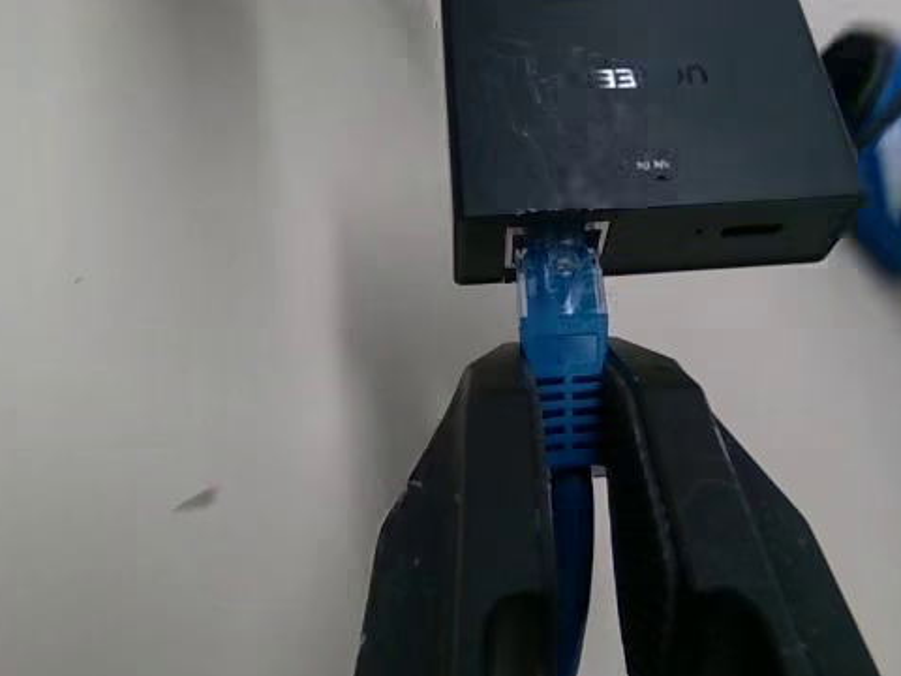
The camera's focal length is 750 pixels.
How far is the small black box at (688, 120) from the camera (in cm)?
10.4
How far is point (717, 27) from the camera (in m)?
0.108
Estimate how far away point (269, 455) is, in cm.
13.7
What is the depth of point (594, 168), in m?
0.095
